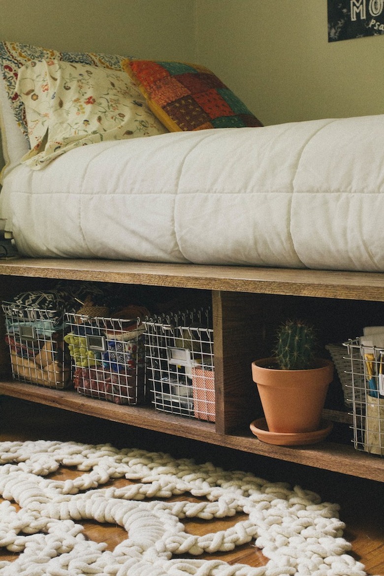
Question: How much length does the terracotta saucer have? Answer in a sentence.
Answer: End to end, the terracotta saucer spans about 0.5 ft.

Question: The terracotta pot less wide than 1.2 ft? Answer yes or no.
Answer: yes

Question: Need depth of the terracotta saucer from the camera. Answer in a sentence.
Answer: The depth at the terracotta saucer is 6.7 ft.

